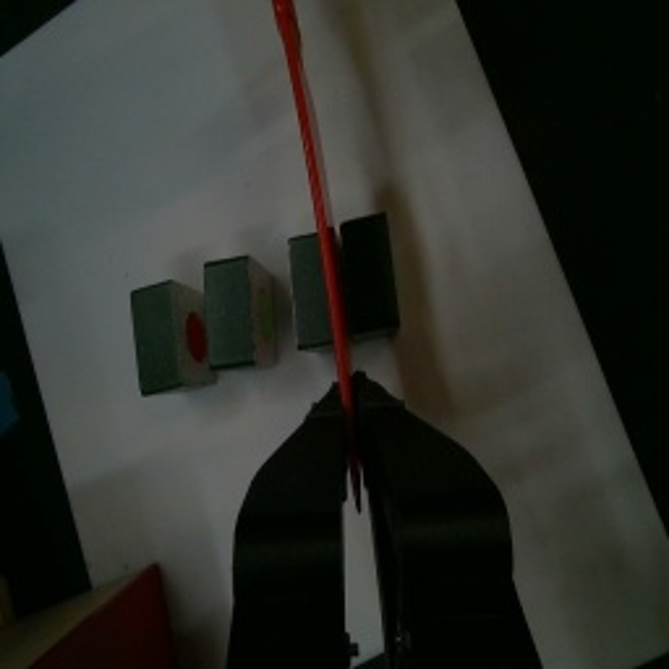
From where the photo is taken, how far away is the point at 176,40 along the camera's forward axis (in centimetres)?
21.7

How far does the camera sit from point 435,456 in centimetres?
8.7

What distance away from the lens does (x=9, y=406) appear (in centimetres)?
21.6

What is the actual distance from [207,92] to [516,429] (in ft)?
0.644

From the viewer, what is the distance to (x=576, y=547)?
165 mm

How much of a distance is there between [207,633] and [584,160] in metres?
0.237

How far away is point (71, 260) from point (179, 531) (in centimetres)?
12.5

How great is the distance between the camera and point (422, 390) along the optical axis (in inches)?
7.13

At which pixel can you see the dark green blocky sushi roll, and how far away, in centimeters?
(244, 314), 16.4 centimeters

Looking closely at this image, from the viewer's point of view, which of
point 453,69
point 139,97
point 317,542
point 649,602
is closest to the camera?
point 317,542

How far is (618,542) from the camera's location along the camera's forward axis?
162mm

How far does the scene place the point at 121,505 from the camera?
0.663ft

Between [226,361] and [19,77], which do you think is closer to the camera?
[226,361]

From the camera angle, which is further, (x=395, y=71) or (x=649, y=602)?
(x=395, y=71)

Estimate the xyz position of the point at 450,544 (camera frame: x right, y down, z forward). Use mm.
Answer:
(20, 28, 71)

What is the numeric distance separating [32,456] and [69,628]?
0.308 feet

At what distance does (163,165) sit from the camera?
212mm

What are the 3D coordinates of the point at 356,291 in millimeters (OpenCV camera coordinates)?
(8, -13, 156)
